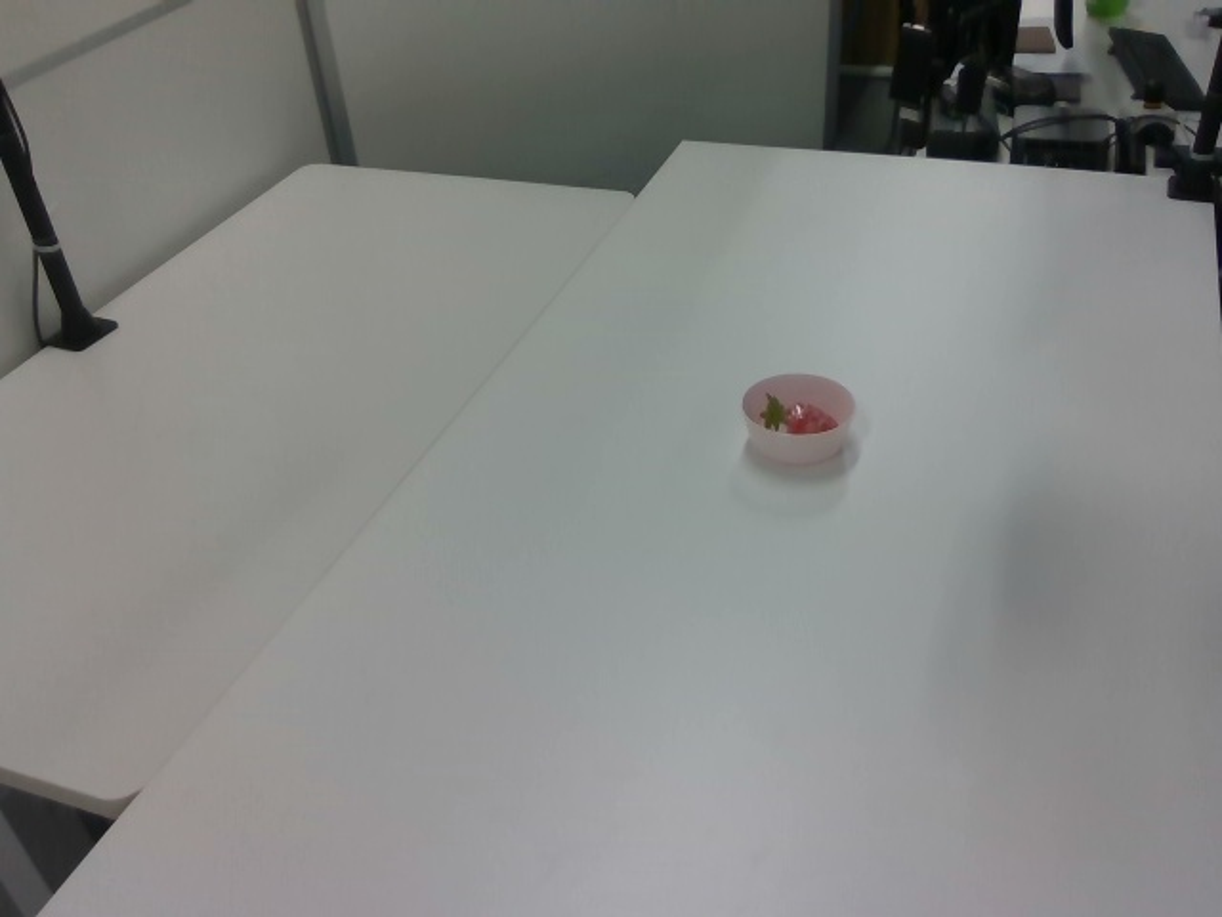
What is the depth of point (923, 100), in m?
0.943
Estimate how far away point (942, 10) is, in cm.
91.6
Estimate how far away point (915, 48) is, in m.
0.912
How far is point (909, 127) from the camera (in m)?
0.963
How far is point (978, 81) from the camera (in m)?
1.010
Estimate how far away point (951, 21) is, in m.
0.924
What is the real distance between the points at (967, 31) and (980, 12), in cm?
3.8
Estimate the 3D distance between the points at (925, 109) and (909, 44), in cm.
6.0
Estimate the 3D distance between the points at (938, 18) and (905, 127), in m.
0.087
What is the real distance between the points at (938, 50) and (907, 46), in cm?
3.8
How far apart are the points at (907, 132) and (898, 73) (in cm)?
5.6
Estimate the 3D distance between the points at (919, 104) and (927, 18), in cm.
6.6
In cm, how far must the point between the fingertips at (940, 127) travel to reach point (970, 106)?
4.3
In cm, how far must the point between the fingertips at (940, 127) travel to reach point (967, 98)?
4.4
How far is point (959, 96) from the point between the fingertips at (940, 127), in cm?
4.5
